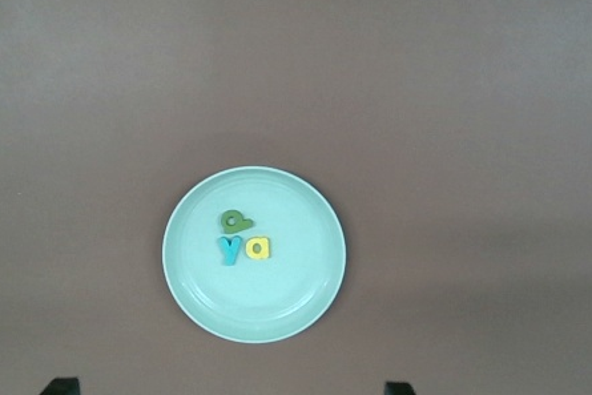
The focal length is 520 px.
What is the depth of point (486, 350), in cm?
59.5
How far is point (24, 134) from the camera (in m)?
0.57
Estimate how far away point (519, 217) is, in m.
0.57
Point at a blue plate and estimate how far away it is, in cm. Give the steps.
Position in the image: (254, 257)
Opposite edges: (162, 254), (345, 254)
Apparent size = 345 − 162 = 183 px
True size ≈ 19.8 cm
Distance from the camera = focal length × true size ÷ apparent size = 520 × 19.8 ÷ 183 = 56.3 cm
